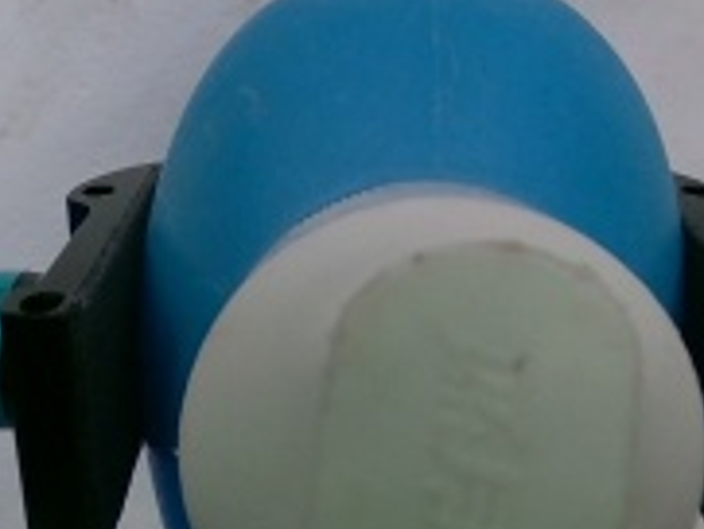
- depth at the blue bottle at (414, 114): 83 millimeters
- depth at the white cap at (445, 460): 61 millimeters
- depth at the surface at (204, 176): 89 millimeters
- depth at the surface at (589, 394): 62 millimeters
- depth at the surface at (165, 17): 229 millimeters
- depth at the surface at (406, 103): 84 millimeters
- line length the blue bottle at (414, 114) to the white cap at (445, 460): 36 millimeters
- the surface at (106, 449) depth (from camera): 85 millimeters
